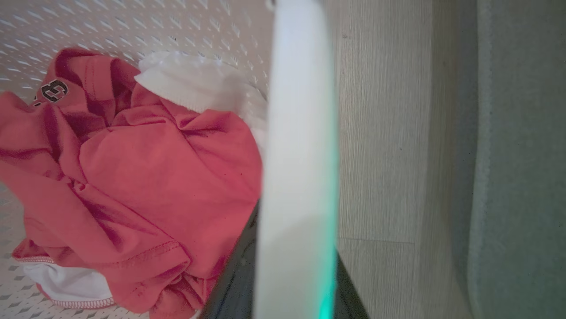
| the surface at (419, 62) z-depth (cm) | 27.1 |
| point-to-point distance the surface at (372, 136)–the surface at (445, 143) (cm) | 8.5 |
| depth of the surface at (436, 99) (cm) | 26.5 |
| the surface at (438, 239) to the surface at (436, 99) dist (cm) | 17.1 |
| the surface at (372, 136) z distance from camera (cm) | 27.6 |
| lens-to-surface at (438, 239) distance (cm) | 25.8 |
